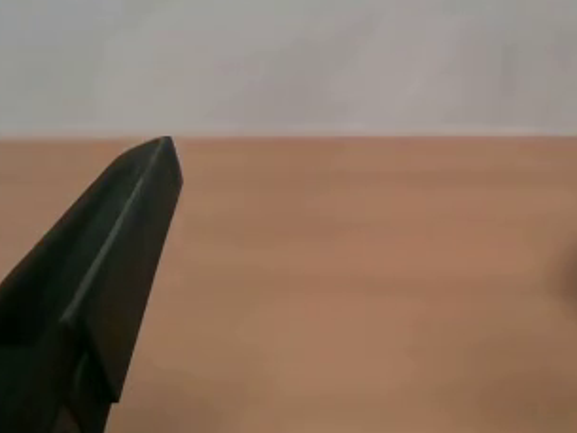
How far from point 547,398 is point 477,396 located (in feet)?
0.198

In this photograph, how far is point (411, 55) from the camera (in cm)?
84.3

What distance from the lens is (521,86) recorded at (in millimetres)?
862

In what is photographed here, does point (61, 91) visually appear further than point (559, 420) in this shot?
Yes

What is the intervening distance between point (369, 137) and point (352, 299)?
332 millimetres

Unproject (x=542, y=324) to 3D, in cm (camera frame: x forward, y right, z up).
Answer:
(57.5, 24.8, -10.6)

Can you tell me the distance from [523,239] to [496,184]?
11.2cm

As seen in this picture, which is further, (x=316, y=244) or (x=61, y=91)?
(x=61, y=91)

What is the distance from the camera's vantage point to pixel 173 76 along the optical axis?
888 millimetres

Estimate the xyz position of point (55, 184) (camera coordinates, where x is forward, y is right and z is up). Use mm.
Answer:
(803, -288, 42)

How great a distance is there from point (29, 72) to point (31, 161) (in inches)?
5.58

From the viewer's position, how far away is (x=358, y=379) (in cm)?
54.1

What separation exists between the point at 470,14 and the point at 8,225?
25.13 inches

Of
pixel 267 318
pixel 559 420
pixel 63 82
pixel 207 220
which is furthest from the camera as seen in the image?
pixel 63 82

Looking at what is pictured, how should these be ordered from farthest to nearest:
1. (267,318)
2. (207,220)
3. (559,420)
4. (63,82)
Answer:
1. (63,82)
2. (207,220)
3. (267,318)
4. (559,420)

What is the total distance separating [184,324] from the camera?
60.3cm

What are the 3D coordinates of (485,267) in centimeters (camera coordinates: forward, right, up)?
(64.5, 21.4, -5.5)

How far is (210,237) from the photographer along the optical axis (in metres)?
0.707

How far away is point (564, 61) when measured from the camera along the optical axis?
0.833 metres

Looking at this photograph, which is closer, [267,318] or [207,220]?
[267,318]

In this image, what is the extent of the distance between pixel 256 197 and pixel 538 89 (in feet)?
1.487

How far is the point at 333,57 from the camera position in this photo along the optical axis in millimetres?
853

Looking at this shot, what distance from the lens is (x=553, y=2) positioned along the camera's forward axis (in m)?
0.780
